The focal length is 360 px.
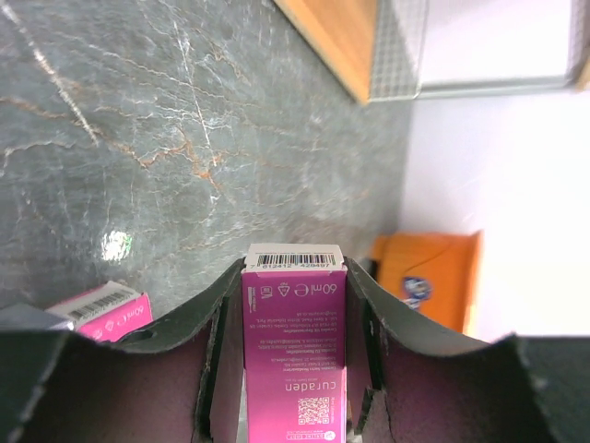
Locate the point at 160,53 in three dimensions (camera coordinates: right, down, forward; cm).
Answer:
(-8.1, -9.9, 20.9)

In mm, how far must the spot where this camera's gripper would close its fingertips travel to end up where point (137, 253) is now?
109

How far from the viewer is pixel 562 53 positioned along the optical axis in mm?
672

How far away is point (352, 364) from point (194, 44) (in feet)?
0.706

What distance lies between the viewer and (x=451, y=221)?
2.628 feet

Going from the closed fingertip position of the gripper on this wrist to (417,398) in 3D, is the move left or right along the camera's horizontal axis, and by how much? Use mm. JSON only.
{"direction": "right", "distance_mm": 20}

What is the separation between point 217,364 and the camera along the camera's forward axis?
82mm

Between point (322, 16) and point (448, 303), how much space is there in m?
0.422

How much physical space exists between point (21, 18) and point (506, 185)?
2.718 ft

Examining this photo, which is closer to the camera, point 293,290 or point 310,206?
point 293,290

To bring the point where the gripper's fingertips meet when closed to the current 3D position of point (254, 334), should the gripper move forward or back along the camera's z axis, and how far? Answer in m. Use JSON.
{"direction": "back", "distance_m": 0.024}

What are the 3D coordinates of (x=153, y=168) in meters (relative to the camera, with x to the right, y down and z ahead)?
(-0.086, -0.032, 0.212)

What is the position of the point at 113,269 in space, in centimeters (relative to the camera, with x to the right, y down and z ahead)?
(-10.1, 2.5, 19.5)

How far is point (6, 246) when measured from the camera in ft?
0.493

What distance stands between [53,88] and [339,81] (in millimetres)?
340

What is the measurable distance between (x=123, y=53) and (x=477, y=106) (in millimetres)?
811

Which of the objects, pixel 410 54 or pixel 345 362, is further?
pixel 410 54

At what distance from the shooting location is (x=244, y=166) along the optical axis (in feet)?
0.949

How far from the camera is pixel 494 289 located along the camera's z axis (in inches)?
29.46

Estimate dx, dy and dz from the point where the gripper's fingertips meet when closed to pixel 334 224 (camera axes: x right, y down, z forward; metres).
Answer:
(0.045, -0.016, 0.320)

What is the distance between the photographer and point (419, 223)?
2.714ft

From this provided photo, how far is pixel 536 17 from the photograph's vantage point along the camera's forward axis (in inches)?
23.48

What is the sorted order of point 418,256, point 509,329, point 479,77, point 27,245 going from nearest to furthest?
1. point 27,245
2. point 418,256
3. point 509,329
4. point 479,77

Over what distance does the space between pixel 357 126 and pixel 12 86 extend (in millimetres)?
421

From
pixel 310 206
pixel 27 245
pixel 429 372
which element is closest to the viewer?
pixel 429 372

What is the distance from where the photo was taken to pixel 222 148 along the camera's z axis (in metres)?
0.264

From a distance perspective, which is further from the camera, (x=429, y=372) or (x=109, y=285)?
(x=109, y=285)
